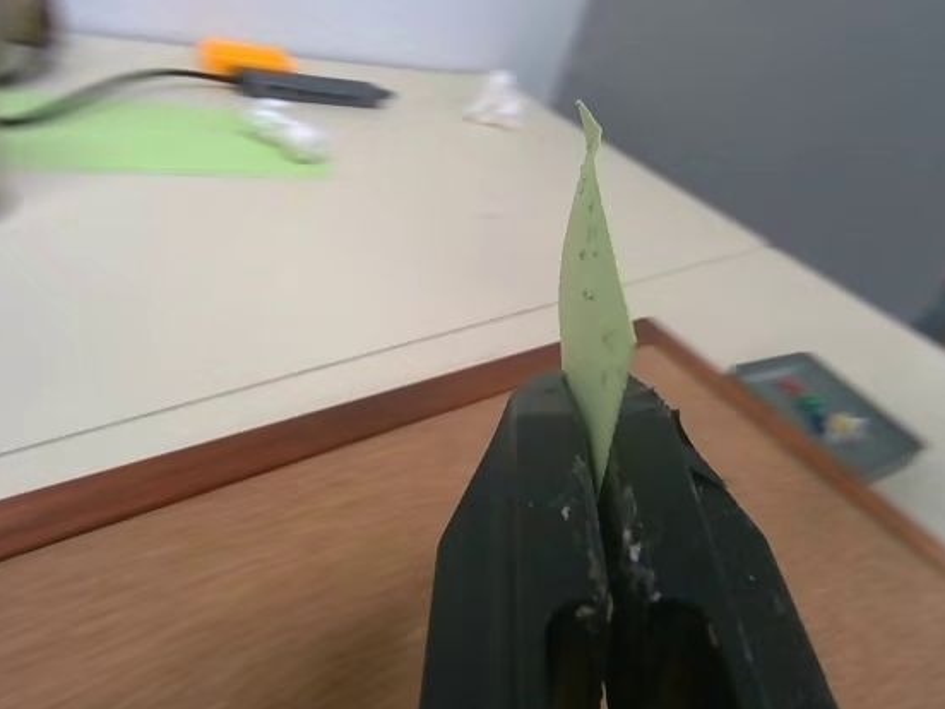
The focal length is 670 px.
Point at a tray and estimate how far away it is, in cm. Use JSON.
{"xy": [774, 377], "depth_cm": 40.5}
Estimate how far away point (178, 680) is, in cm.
15.6
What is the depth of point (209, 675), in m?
0.160
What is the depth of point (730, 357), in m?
0.420
